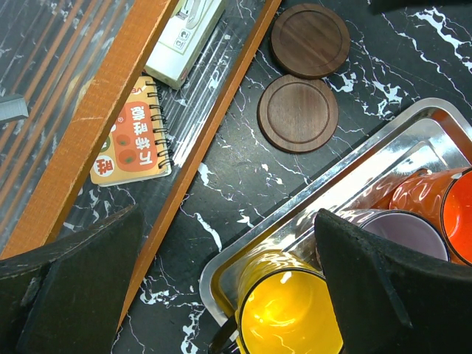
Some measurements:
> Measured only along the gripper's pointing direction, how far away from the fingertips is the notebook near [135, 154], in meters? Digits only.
0.131
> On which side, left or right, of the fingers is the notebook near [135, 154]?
left
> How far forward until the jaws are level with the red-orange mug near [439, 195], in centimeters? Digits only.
6.3
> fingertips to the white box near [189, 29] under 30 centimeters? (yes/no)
yes
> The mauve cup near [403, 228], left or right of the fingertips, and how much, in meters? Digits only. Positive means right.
+0.152
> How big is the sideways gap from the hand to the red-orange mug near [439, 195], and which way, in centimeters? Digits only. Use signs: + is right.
+17.7
